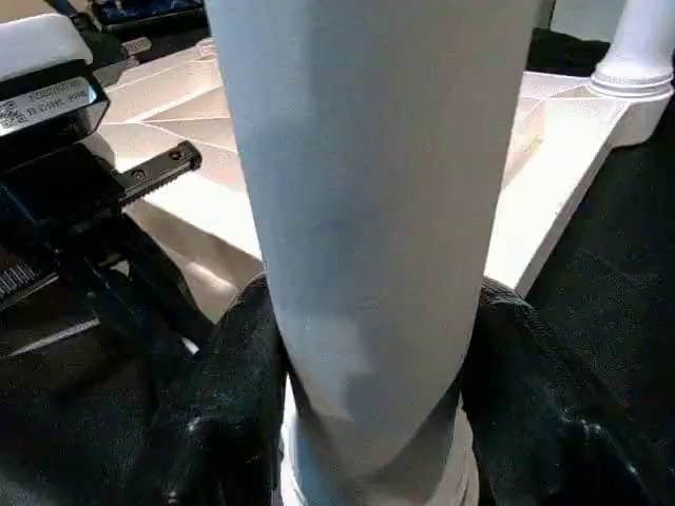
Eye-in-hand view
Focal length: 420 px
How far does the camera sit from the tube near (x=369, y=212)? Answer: 5.7 centimeters.
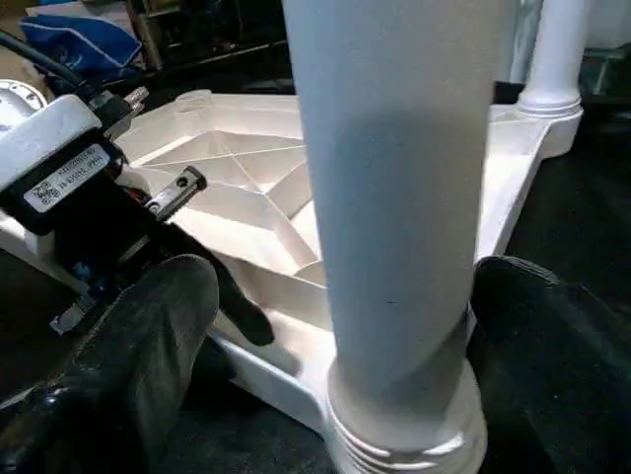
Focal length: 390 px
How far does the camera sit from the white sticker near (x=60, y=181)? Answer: 18.0 centimeters.
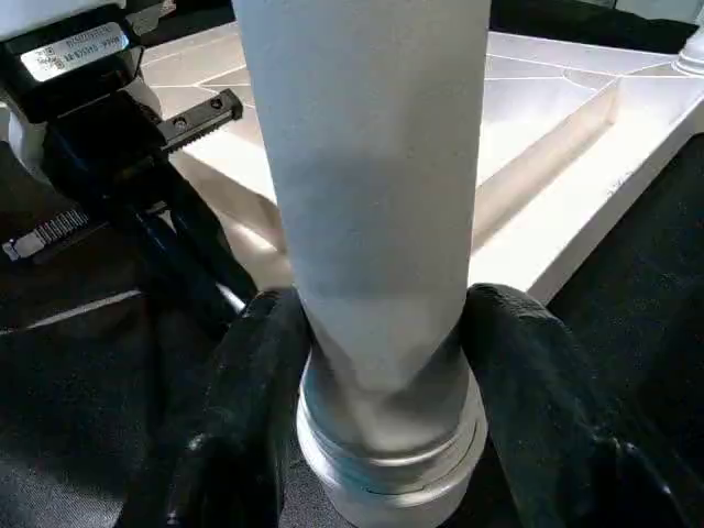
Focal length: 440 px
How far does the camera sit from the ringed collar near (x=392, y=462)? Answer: 11.1 centimeters.
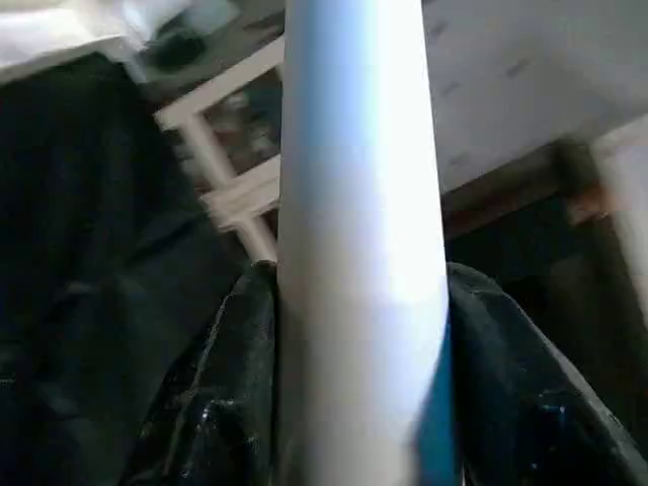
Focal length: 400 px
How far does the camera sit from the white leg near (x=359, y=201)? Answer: 9.1 centimeters.
